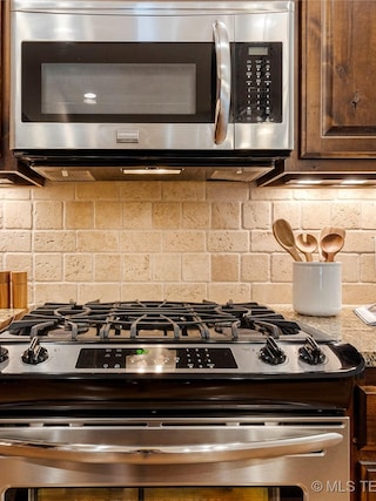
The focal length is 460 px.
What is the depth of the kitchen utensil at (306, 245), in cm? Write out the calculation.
Edges: (306, 233), (306, 261)
True size ≈ 9.4 cm
Apparent size = 261 - 233 = 28 px
Depth = focal length × true size / apparent size = 460 × 9.4 / 28 = 154.4 cm
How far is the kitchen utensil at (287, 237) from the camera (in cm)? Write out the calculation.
Edges: (280, 218), (295, 261)
True size ≈ 15.4 cm
Apparent size = √((295 - 280)² + (261 - 218)²) = 46 px
Depth = focal length × true size / apparent size = 460 × 15.4 / 46 = 154.0 cm
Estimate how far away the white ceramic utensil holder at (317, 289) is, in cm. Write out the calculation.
Edges: (317, 261), (317, 316)
True size ≈ 17.2 cm
Apparent size = 316 - 261 = 55 px
Depth = focal length × true size / apparent size = 460 × 17.2 / 55 = 143.9 cm
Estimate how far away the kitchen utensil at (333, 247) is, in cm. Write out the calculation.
Edges: (332, 232), (332, 262)
True size ≈ 9.7 cm
Apparent size = 262 - 232 = 30 px
Depth = focal length × true size / apparent size = 460 × 9.7 / 30 = 148.7 cm
